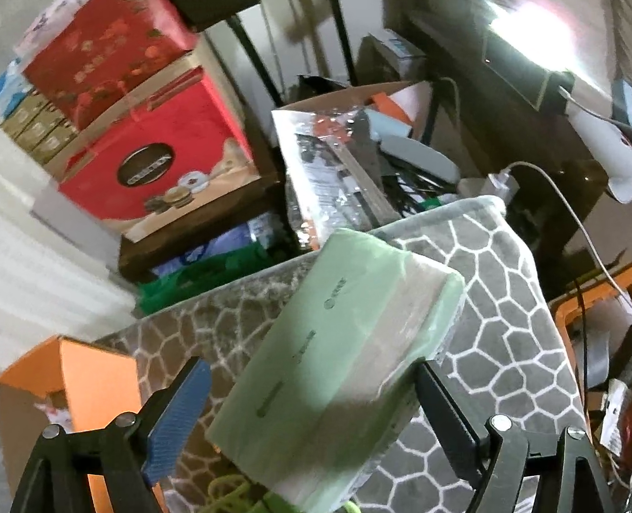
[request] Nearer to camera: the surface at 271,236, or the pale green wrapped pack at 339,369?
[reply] I'd say the pale green wrapped pack at 339,369.
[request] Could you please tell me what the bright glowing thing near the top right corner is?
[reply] It is a lit lamp.
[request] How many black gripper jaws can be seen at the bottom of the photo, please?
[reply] There are two black gripper jaws.
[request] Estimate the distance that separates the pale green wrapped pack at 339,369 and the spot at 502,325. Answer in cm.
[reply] That's roughly 14.7 centimetres.
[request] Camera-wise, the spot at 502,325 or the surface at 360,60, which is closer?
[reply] the spot at 502,325
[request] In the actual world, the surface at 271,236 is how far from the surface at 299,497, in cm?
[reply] Around 64.3 centimetres.
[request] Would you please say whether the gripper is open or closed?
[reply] The gripper is open.
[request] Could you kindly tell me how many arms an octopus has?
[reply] An octopus has eight arms.
